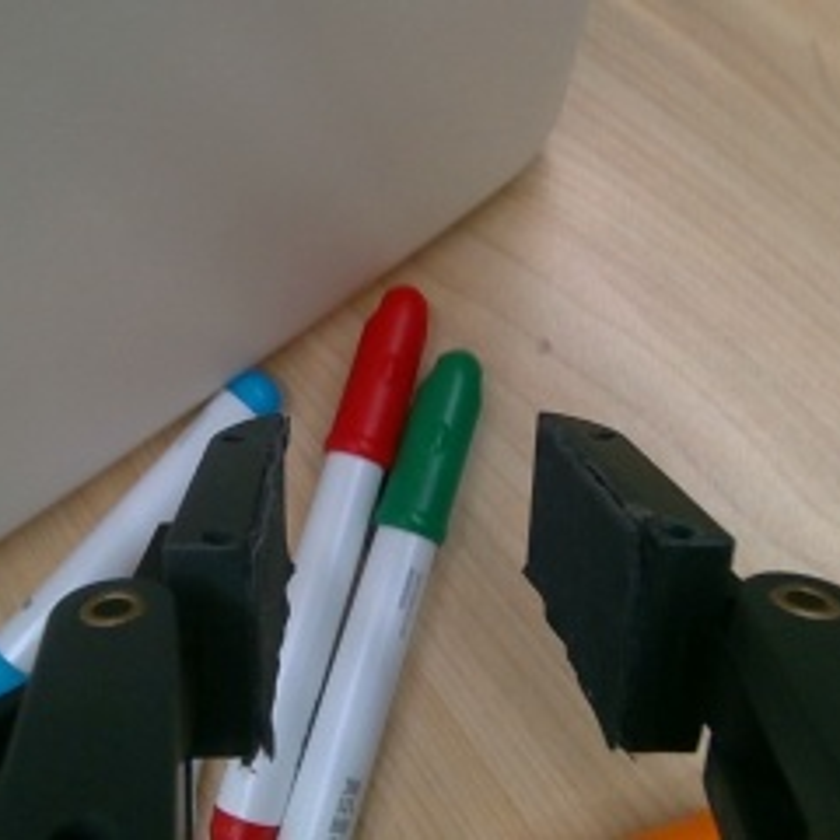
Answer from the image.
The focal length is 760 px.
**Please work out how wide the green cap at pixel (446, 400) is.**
0.015 m

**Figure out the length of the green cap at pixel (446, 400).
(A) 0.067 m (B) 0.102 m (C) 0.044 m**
C

